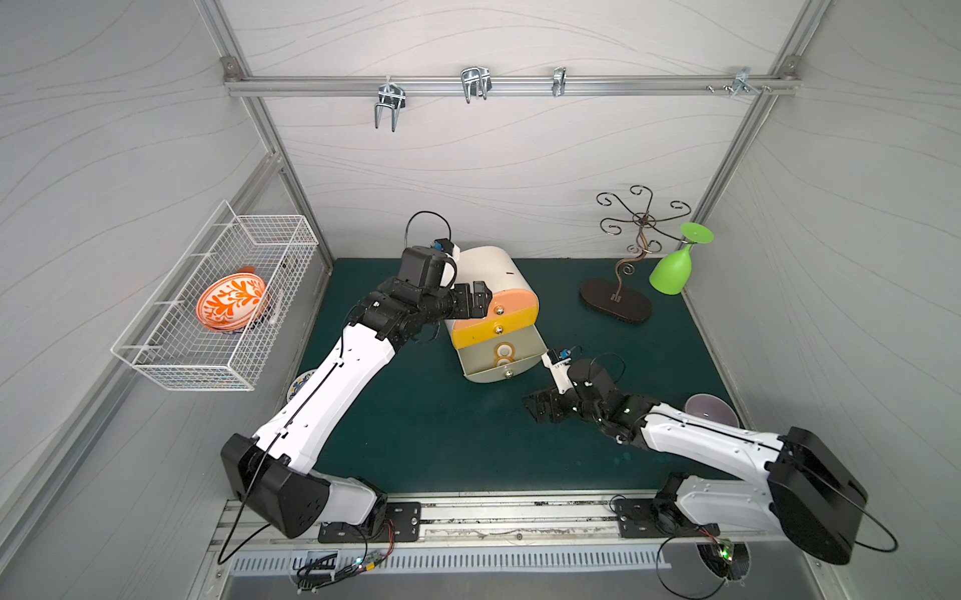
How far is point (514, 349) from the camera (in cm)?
98.4
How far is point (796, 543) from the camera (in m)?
0.454
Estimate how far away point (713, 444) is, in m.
0.507
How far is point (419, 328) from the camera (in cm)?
54.7
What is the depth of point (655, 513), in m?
0.679
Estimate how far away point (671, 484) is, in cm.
68.4
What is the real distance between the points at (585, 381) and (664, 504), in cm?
28.8
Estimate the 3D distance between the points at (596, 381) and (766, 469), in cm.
25.1
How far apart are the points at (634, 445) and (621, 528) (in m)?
0.251
